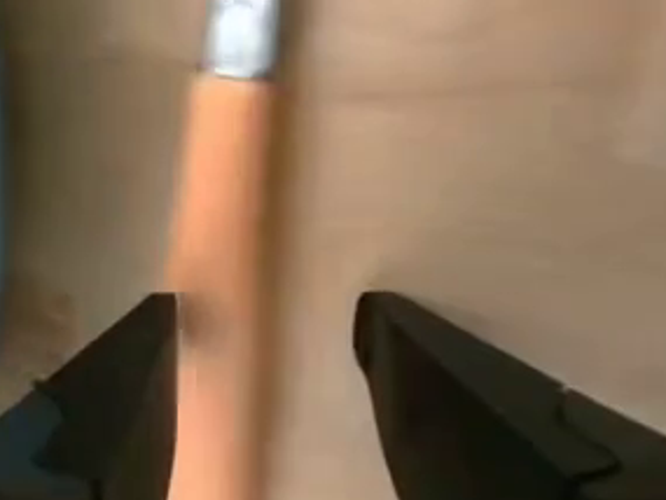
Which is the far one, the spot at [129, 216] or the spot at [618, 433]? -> spot at [129, 216]
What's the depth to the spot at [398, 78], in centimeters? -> 9.5
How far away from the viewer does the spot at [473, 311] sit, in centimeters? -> 10.2
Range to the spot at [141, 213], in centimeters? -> 11.2
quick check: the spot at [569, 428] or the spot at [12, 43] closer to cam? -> spot at [569, 428]
